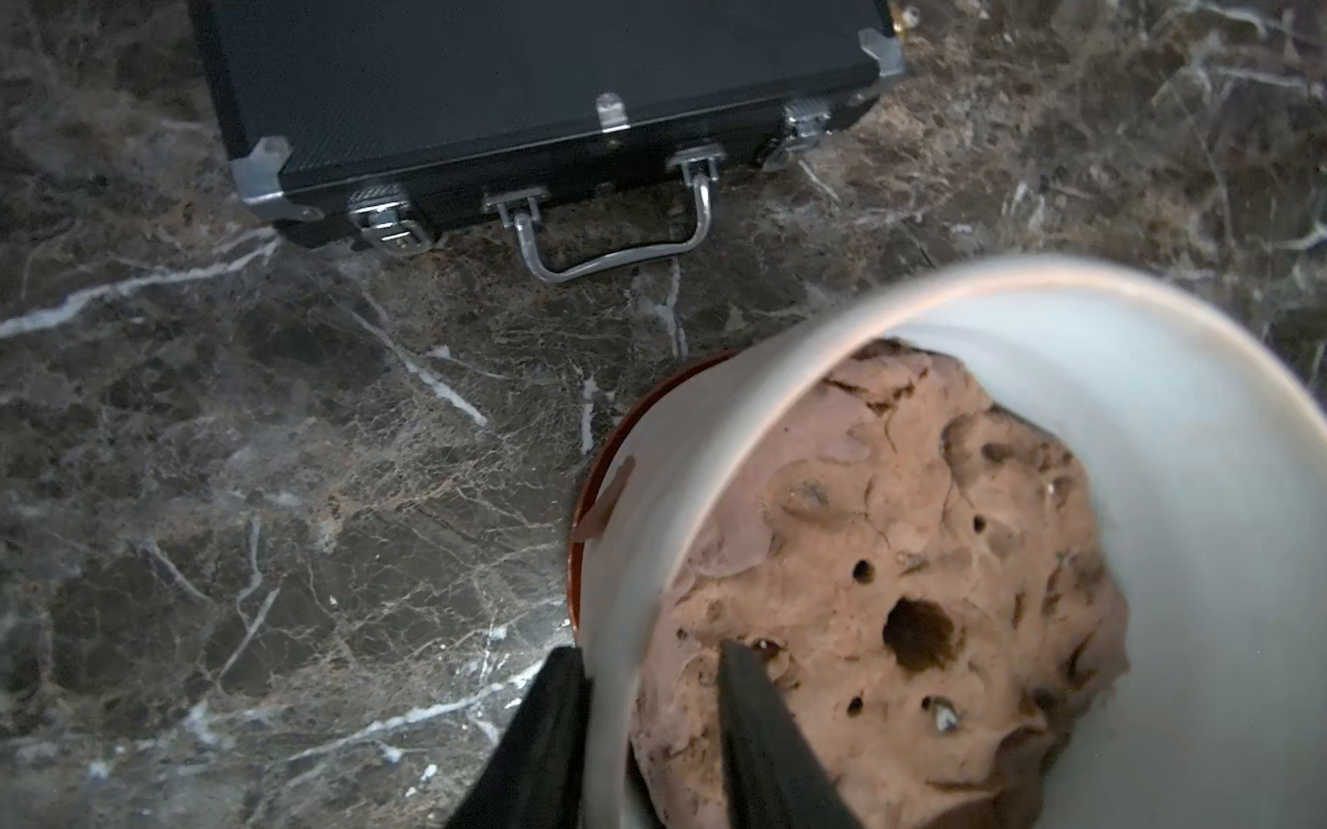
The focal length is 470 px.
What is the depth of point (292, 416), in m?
0.233
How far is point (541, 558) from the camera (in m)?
0.248
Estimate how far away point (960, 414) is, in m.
0.148
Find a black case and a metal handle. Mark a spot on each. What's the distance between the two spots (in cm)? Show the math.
Black case: pixel (430, 110), depth ≈ 19.1 cm
Metal handle: pixel (697, 162), depth ≈ 24.4 cm
Gap across the image ≈ 11.5 cm
Depth gap = 24.4 − 19.1 = 5.3 cm
Straight-line distance = √(gap across the image² + depth gap²) = √(11.5² + 5.3²) = 12.7 cm
